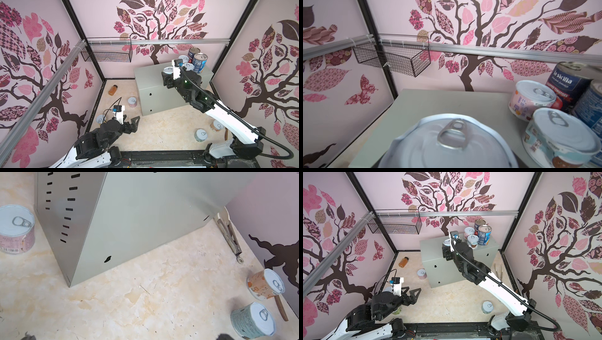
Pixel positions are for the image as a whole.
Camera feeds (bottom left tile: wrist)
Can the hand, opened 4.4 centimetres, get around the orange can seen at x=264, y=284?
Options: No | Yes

No

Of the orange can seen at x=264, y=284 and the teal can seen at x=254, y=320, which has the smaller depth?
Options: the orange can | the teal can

the teal can

